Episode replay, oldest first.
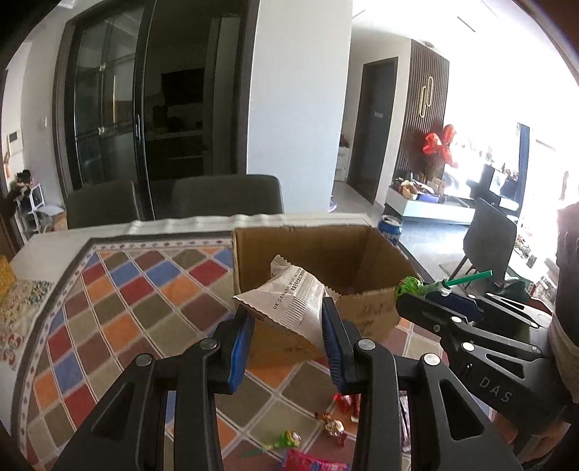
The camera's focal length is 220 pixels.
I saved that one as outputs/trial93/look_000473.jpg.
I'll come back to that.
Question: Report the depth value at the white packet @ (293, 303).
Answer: The camera is 0.104m from the white packet @ (293, 303).

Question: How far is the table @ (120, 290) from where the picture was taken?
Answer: The depth is 0.369m.

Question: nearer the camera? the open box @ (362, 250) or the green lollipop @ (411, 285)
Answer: The green lollipop is in front.

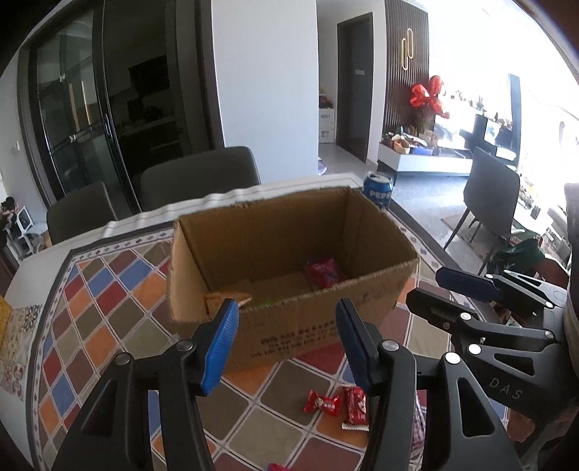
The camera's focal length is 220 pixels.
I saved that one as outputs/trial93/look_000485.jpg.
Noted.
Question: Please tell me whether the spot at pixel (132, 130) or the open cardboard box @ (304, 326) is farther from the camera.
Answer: The spot at pixel (132, 130), I'd say.

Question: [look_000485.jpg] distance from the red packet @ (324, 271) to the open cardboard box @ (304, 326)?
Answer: approx 0.131m

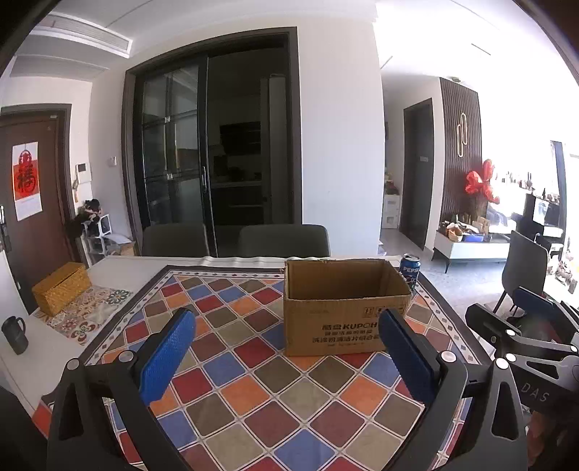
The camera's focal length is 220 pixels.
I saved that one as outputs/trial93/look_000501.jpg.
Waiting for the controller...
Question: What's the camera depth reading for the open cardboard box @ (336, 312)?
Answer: I'd estimate 0.355m.

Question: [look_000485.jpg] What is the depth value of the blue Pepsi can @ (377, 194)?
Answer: The depth is 0.403m.

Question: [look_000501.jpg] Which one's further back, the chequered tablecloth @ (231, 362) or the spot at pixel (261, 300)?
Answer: The spot at pixel (261, 300), by depth.

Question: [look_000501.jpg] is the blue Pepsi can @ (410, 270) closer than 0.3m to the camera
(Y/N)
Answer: N.

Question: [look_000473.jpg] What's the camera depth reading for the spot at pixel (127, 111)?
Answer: About 1.928m.

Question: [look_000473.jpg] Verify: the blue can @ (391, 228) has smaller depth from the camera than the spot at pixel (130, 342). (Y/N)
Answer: N.

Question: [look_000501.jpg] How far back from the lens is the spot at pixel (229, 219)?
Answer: I'd say 3.552m.

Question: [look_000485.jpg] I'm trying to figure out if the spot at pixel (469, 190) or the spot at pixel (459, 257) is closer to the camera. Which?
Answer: The nearer one is the spot at pixel (469, 190).

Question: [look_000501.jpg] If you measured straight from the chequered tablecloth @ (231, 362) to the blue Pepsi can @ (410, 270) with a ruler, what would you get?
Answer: Estimated: 0.514m.

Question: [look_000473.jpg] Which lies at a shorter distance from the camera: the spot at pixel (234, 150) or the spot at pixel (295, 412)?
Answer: Looks like the spot at pixel (295, 412).

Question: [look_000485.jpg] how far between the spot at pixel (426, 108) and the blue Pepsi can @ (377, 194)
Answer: Close to 2.477m.

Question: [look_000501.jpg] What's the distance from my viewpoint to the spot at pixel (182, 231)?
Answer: Roughly 0.979m from the viewpoint.

